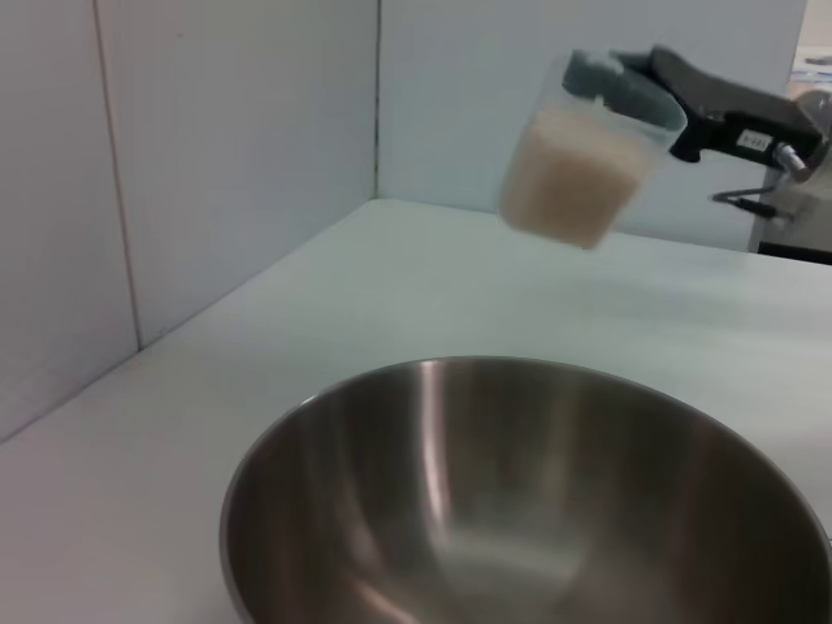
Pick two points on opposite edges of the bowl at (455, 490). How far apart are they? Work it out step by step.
Physical size ≈ 21.9 cm
Opposite edges: (229, 490), (796, 490)
Size in the image = 796 − 229 = 567 px
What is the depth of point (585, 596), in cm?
36.8
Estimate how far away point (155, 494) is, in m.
0.432
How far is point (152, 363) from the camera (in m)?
0.557
